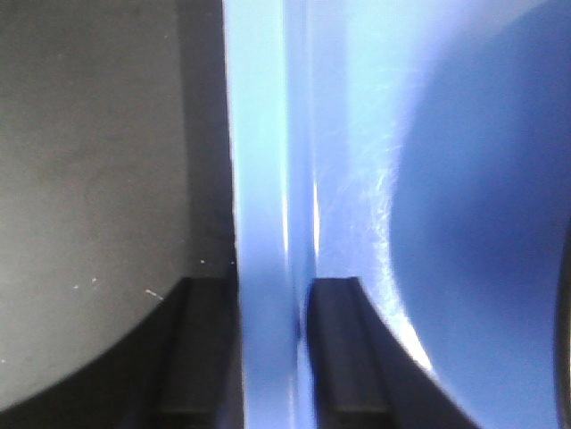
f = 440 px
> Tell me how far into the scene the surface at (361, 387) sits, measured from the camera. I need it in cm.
Roughly 7.1 cm.
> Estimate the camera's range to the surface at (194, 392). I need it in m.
Roughly 0.071 m.
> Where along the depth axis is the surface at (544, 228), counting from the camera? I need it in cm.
Roughly 15.4 cm.
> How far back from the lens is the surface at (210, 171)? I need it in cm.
Roughly 15.6 cm.
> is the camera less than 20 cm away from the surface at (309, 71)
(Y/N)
Y.
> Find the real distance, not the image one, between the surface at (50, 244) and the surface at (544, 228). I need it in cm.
Roughly 17.3 cm.
